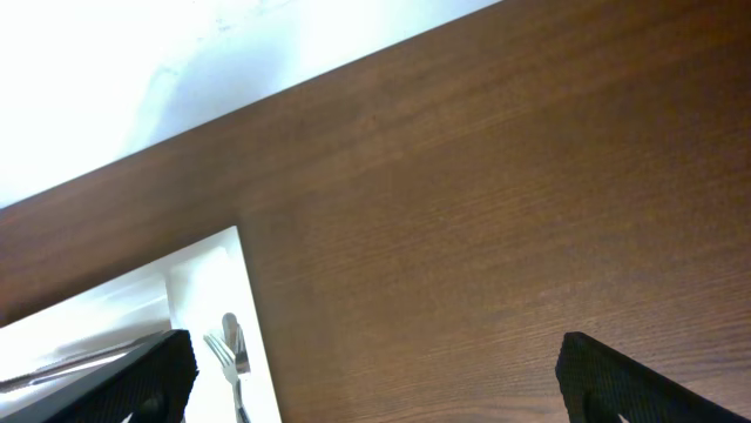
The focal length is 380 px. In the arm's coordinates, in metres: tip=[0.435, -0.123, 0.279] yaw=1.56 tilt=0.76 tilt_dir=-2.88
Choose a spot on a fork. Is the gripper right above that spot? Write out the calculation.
Fork: at (220, 350)
Going straight down, the gripper lands at: (447, 333)
Offset right in the picture ~ -0.243 m
Offset up in the picture ~ -0.022 m
Picture right, in the arm's axes = (cos(yaw), sin(yaw)) = (cos(1.56), sin(1.56)) = (0.011, 1.000)
Picture up, in the arm's axes = (-sin(yaw), cos(yaw)) = (-1.000, 0.011)
Move = offset right * picture right + offset up * picture up = -0.243 * (0.011, 1.000) + (-0.022) * (-1.000, 0.011) = (0.019, -0.243) m
Target = tip + move = (0.435, -0.123) + (0.019, -0.243) = (0.454, -0.366) m
Length of the move = sqrt(0.019**2 + (-0.243)**2) = 0.244 m
Lined up (within 0.02 m)? 0.244 >= 0.02, so no
